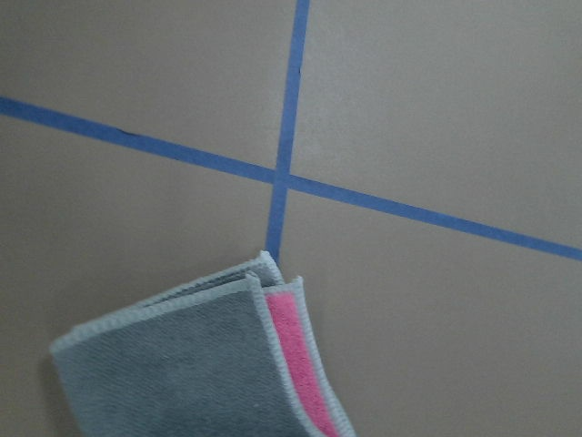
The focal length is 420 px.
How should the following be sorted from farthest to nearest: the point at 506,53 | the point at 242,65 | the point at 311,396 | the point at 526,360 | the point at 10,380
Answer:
1. the point at 506,53
2. the point at 526,360
3. the point at 242,65
4. the point at 311,396
5. the point at 10,380

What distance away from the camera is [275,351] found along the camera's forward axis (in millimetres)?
234

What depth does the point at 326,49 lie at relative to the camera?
316mm

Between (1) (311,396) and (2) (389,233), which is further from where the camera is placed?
(2) (389,233)

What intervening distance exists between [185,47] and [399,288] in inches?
8.48

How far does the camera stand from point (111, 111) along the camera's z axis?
0.829ft

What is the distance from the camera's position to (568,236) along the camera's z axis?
1.166 ft

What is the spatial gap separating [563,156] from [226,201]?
12.17 inches

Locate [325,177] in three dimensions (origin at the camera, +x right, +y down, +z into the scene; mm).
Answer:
(23, -30, 291)

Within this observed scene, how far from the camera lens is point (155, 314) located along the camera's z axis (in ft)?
0.726

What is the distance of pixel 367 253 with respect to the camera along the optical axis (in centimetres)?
28.7

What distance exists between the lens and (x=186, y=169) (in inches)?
10.20

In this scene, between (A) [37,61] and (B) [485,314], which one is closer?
(A) [37,61]

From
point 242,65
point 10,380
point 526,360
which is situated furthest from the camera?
point 526,360

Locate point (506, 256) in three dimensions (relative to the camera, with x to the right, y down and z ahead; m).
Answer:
(0.168, 0.028, 0.328)

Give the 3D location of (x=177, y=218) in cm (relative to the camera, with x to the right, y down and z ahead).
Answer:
(-6.7, -0.1, 25.0)

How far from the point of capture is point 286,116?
0.292m

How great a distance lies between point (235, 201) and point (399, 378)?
0.154m

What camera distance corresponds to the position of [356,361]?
0.263 meters

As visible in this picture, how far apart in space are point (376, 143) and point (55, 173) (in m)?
0.211

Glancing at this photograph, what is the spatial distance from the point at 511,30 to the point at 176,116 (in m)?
0.325

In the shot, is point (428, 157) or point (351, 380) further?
point (428, 157)

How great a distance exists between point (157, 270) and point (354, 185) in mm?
143
